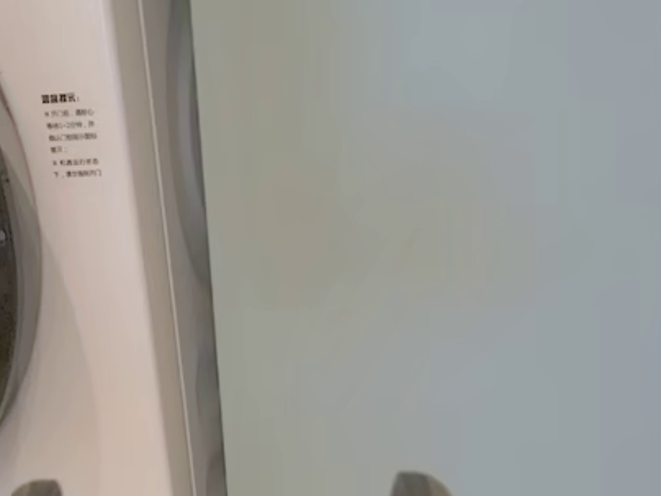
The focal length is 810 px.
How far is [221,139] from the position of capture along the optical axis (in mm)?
463

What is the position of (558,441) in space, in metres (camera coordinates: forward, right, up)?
(0.526, 0.147, -0.127)

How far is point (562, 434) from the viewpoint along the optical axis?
52.4 cm

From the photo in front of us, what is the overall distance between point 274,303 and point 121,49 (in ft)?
0.563

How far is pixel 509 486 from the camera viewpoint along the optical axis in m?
0.537

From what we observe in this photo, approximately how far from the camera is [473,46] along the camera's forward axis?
17.69 inches

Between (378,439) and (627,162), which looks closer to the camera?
(627,162)

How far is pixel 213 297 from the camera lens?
1.615 ft

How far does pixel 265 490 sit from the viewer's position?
0.542 metres

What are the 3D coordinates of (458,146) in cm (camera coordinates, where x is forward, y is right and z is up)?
(46.5, 6.9, 5.3)

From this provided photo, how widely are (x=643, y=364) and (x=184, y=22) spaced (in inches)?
13.34

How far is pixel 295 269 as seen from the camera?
0.488 m

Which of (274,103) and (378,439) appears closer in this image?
(274,103)

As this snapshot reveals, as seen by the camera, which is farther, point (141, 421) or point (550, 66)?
point (141, 421)

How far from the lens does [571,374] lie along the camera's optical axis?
51.0 cm

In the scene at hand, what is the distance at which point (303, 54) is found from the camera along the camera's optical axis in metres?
0.450

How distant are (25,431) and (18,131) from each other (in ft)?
0.690

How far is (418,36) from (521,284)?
15.4 cm

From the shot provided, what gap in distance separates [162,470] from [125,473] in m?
0.029

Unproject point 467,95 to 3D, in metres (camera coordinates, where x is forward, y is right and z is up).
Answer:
(0.457, 0.072, 0.079)

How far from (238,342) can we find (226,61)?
0.559 feet
